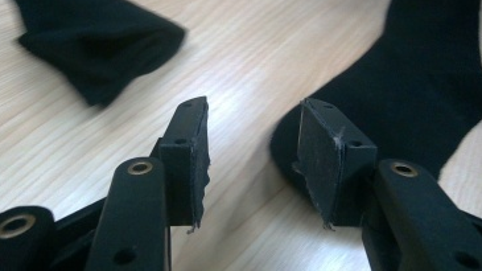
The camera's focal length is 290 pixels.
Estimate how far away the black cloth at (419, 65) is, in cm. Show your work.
Real size ~ 8.7 cm
Edge pixels: (383, 34), (480, 119)
Apparent size = sqrt((480 - 383)**2 + (119 - 34)**2) = 129 px
Depth = focal length * real size / apparent size = 290 * 8.7 / 129 = 19.6 cm
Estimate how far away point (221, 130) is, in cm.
15.9
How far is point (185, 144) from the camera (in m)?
0.074
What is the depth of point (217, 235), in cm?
12.7
